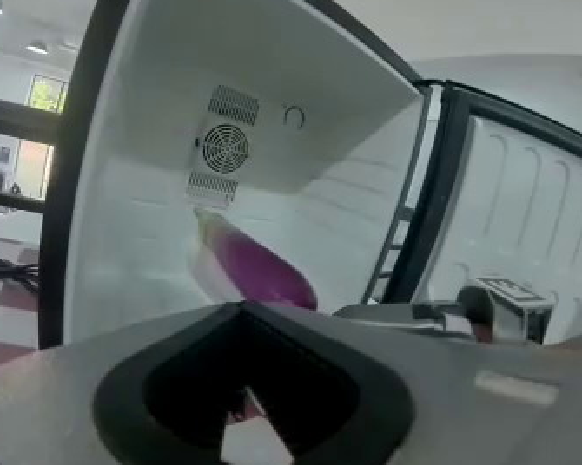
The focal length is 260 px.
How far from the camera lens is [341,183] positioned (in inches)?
17.97

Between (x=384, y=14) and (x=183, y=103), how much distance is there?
2.761 meters

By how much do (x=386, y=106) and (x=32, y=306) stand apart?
2.120 feet

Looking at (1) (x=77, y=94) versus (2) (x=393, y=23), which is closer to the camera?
(1) (x=77, y=94)

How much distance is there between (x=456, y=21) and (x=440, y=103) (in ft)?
7.117

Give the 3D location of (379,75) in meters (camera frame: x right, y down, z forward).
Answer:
(0.123, -0.196, 0.302)

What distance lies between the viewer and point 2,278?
0.955 ft

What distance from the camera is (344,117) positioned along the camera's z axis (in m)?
0.447

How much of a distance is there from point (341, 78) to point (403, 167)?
0.155m

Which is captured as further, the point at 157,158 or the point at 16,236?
the point at 16,236

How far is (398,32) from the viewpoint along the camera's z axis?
195.1 cm

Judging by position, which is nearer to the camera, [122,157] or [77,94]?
[77,94]

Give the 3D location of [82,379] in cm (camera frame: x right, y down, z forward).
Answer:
(-5.1, 4.2, 5.3)

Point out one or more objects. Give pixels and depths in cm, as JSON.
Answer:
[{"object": "eggplant", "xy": [270, 268], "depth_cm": 19.5}]

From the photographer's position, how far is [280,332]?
0.094 m

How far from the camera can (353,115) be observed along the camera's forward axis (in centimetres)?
43.0

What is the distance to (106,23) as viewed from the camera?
11.2cm

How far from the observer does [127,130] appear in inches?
12.18
